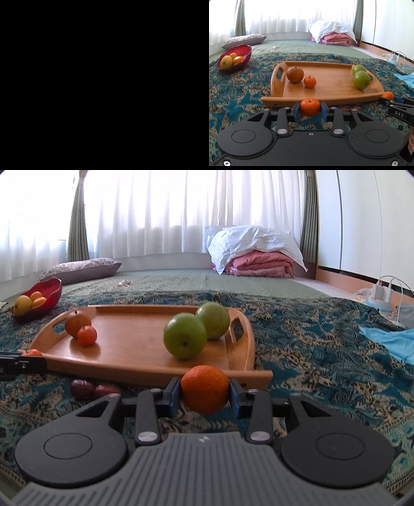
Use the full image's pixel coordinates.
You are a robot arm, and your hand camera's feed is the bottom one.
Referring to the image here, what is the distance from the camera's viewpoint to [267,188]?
1.354m

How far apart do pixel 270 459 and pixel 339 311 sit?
65.2 cm

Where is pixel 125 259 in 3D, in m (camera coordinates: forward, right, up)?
(1.638, -0.761, 0.721)

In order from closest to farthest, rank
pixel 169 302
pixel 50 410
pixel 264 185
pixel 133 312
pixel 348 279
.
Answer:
pixel 50 410 < pixel 133 312 < pixel 169 302 < pixel 348 279 < pixel 264 185

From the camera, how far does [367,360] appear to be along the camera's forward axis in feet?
0.823

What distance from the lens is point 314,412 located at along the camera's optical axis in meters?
0.072

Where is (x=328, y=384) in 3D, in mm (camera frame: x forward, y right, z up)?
(203, 155, -64)

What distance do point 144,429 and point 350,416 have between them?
204mm

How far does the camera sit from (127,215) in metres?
1.447

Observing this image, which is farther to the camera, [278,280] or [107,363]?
[278,280]

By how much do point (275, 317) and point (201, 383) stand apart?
0.361m

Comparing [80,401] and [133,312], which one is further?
[133,312]

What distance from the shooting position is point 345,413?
0.154 m

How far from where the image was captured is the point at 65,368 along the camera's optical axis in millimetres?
203

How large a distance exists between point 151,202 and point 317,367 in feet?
6.012

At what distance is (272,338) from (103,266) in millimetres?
1374

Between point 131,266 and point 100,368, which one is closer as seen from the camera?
point 100,368

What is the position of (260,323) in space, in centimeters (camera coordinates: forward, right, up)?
(40.3, 11.8, 2.5)

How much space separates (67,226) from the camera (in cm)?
128.5

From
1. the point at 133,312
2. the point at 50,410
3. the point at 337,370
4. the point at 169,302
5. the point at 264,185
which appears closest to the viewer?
the point at 50,410

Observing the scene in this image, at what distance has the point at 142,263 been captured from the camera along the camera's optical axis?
65.51 inches

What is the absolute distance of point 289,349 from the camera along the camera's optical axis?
295 millimetres

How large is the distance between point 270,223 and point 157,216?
1.041m
